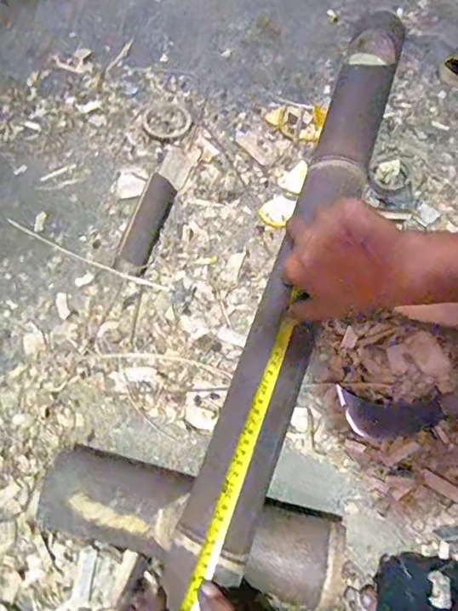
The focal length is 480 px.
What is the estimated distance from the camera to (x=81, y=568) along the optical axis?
49.6 centimetres

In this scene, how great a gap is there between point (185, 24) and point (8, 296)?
0.56 meters

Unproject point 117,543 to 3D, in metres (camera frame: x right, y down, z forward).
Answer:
(-0.114, 0.243, 0.490)

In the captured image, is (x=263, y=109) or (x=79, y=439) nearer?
(x=79, y=439)

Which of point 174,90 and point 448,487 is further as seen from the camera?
point 174,90

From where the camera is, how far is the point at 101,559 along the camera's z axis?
49.6 centimetres

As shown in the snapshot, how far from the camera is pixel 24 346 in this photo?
23.51 inches

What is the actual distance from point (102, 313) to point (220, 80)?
43.2 centimetres

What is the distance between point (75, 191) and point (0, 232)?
0.12 metres

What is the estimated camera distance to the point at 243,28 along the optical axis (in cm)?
81.7

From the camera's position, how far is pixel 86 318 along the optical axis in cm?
61.8

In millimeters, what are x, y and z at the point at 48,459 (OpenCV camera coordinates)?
(-204, 175, 544)

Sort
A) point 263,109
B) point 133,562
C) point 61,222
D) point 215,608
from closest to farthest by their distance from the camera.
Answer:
point 215,608, point 133,562, point 61,222, point 263,109

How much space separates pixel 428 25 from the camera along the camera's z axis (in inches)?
32.17

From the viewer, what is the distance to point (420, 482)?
0.53 m

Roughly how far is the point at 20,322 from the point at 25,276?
0.07 meters

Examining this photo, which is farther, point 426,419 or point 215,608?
point 426,419

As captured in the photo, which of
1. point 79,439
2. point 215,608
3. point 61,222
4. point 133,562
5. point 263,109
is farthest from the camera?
point 263,109

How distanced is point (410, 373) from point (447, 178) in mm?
302

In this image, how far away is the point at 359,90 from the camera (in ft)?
2.04

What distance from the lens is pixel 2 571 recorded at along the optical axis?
19.56 inches

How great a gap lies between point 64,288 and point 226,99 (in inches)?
15.38

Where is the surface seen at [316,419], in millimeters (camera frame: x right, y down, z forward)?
(101, 132, 556)
